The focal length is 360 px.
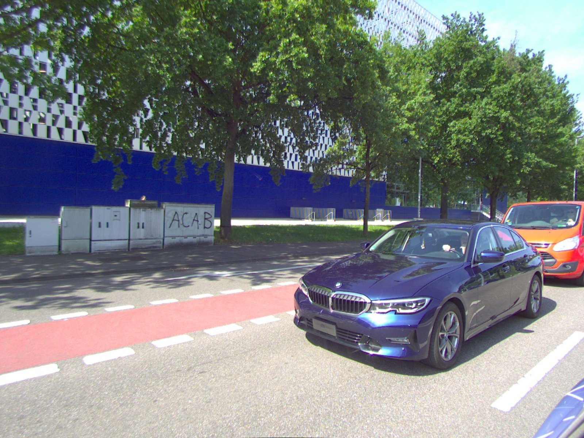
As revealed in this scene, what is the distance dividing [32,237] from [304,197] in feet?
93.2

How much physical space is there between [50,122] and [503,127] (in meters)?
34.6

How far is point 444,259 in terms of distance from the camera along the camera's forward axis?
4225 millimetres

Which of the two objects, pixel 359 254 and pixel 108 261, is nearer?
pixel 359 254

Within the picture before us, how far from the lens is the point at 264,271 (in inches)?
380

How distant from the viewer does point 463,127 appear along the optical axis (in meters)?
23.9

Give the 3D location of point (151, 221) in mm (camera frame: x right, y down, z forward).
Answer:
(-4935, 93, 12696)

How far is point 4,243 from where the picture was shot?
36.7 feet

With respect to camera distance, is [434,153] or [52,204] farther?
[434,153]

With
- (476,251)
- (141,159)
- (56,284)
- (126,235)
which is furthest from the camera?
(141,159)

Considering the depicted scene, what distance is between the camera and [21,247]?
10.6 m

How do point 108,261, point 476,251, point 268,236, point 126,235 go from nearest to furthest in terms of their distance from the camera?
point 476,251 < point 108,261 < point 126,235 < point 268,236

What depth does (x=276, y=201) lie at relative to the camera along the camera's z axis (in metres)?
35.1

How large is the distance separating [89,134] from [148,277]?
1010cm

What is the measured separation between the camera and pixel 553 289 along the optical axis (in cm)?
758

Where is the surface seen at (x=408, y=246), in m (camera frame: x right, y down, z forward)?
(1.90, 0.44, 5.94)

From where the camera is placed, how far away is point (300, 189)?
37117 millimetres

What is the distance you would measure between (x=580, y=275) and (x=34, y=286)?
11.6 meters

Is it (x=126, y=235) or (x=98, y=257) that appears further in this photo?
(x=126, y=235)

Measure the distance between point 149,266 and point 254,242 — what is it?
262 inches

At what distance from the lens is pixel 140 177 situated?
2665 cm

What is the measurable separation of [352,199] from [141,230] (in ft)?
107

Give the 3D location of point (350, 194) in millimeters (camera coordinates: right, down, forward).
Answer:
(6809, -2738, 42338)
